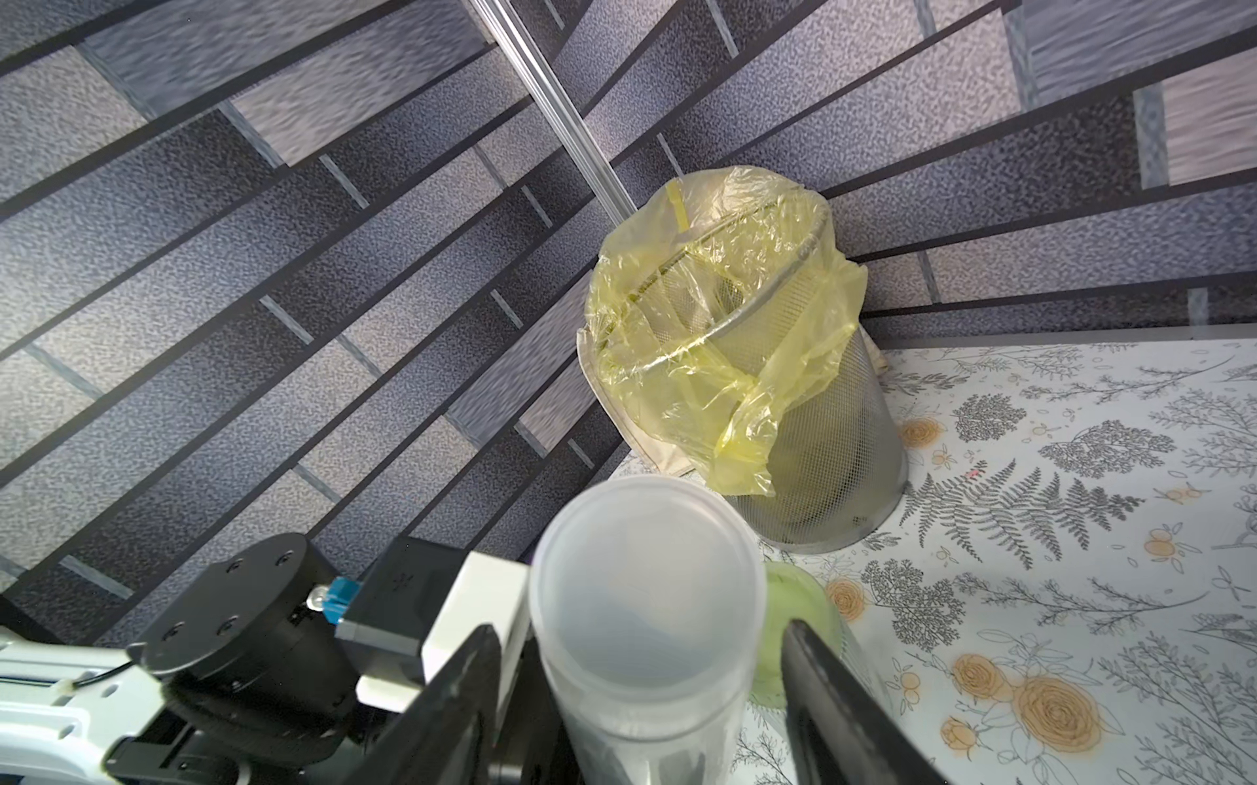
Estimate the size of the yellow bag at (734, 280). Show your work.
Physical size ≈ 27.2 cm
Endpoints: (651, 438), (788, 180)
Size in pixels = √((788 - 651)² + (438 - 180)²) = 292 px
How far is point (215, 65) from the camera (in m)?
0.51
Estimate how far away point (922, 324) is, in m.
0.59
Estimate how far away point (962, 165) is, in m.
0.45
